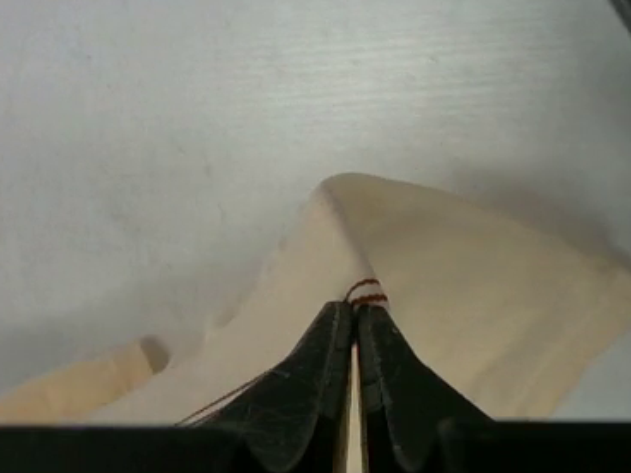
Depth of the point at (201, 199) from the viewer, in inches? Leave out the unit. 12.8
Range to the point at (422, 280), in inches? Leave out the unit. 11.6
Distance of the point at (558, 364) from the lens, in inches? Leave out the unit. 11.2
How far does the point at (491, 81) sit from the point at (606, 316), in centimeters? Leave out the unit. 10.7
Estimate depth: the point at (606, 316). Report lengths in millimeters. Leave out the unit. 271
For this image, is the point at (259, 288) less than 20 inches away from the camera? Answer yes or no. yes
